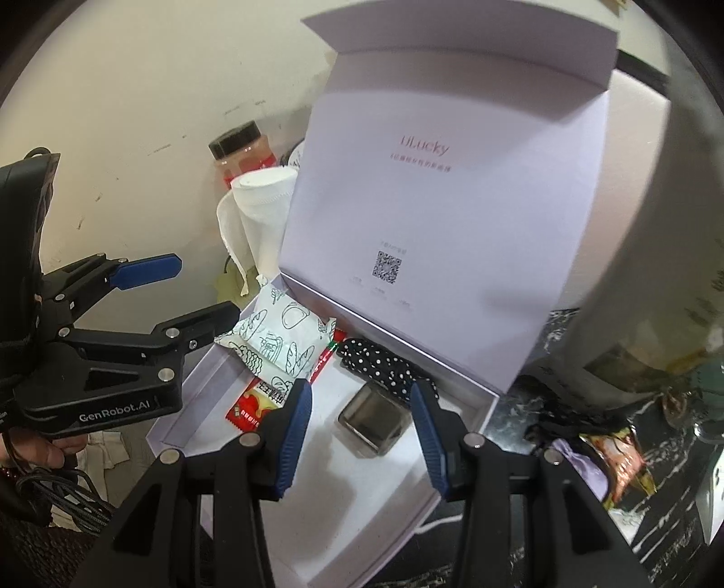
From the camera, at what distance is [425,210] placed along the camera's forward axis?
0.469 ft

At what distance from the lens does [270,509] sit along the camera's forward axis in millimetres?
211

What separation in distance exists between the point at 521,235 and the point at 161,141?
1.119 ft

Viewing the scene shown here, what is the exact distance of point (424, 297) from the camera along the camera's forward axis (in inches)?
6.10

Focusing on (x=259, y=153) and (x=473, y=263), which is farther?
(x=259, y=153)

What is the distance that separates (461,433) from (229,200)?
0.235 meters

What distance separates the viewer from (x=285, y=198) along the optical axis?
196mm

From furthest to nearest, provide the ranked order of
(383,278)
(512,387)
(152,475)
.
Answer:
(512,387), (383,278), (152,475)

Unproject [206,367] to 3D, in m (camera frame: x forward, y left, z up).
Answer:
(0.232, 0.144, -0.052)

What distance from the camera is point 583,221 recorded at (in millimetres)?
96

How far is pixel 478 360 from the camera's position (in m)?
0.144

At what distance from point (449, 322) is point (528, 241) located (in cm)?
6.2

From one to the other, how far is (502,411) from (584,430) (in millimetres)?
86

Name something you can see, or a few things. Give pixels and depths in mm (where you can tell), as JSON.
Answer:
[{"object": "small metal square tin", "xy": [371, 421]}, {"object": "red spice jar", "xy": [240, 149], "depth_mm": 211}, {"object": "red sachet", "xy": [249, 405]}, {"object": "white box", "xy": [460, 403]}, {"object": "black polka-dot cloth", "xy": [385, 362]}, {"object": "toilet paper roll", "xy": [258, 213], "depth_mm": 196}]

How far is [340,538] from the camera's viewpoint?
19.0cm

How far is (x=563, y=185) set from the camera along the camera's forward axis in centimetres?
9.8

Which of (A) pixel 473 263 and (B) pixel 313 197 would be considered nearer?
(A) pixel 473 263

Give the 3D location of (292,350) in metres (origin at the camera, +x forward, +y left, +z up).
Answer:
(0.245, 0.060, -0.035)
